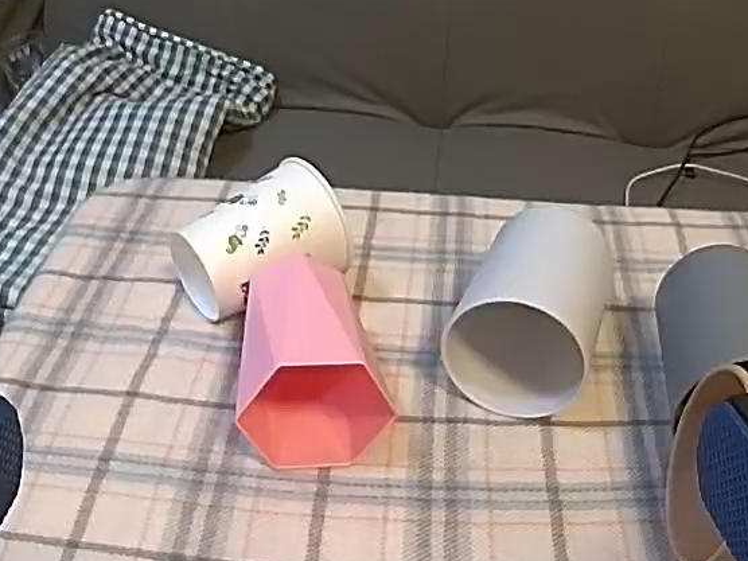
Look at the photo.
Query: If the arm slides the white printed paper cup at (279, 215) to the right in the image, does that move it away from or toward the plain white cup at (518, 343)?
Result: toward
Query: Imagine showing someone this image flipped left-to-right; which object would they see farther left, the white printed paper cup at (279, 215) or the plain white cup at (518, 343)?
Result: the plain white cup
